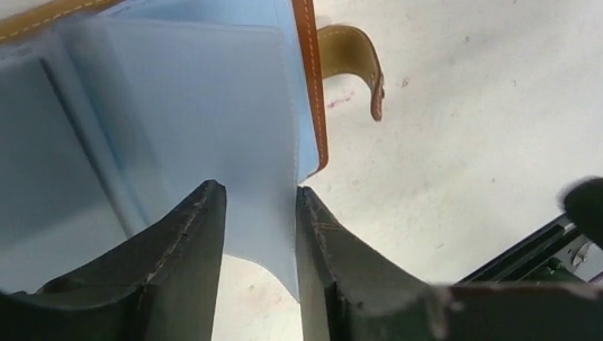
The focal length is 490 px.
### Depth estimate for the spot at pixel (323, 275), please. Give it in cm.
8.2 centimeters

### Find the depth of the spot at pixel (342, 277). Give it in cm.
8.0 centimeters

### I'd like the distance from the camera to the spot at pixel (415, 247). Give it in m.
0.321 meters

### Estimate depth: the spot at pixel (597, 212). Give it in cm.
14.5 centimeters

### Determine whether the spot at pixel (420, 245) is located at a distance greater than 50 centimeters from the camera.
No

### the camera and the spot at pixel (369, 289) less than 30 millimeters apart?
No

